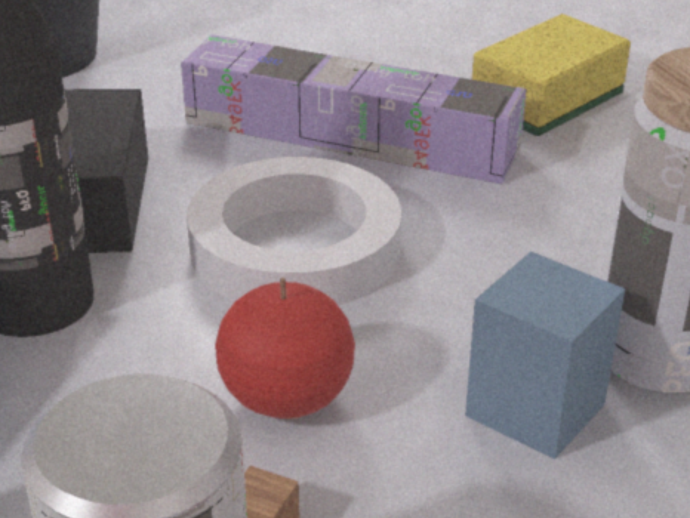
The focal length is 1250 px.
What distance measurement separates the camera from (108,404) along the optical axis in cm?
38.8

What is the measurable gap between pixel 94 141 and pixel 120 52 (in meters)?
0.213

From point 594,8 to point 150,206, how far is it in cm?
40.6

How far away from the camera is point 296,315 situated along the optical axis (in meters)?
0.535

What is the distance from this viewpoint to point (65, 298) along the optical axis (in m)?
0.611

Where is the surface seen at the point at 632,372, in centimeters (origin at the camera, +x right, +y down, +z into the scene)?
(13.3, 5.2, 57.2)

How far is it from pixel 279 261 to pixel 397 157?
0.497 ft

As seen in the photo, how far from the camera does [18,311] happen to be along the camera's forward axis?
60.4cm

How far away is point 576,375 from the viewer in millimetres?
525

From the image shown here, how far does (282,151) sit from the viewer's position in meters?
0.763

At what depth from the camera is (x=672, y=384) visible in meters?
0.568

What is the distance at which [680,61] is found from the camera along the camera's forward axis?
1.716 ft

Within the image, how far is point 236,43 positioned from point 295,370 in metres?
0.319

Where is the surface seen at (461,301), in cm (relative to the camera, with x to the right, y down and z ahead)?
(5.9, 2.2, 63.8)
